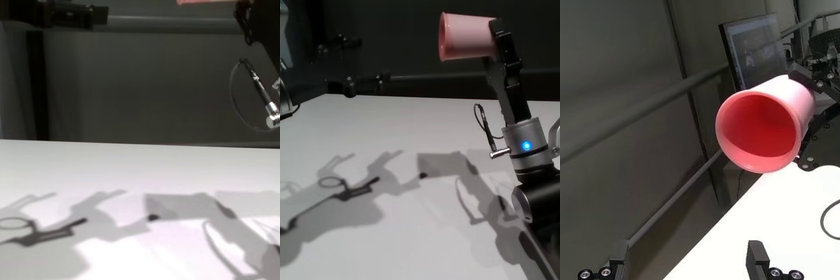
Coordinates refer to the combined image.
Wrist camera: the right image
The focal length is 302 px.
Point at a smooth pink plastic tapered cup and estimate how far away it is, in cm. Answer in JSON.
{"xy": [765, 124], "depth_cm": 27.4}
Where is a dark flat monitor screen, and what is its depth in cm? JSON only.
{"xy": [755, 48], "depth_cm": 116.6}
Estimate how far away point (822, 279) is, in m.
0.46
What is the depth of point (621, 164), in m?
1.12
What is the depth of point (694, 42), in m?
1.52
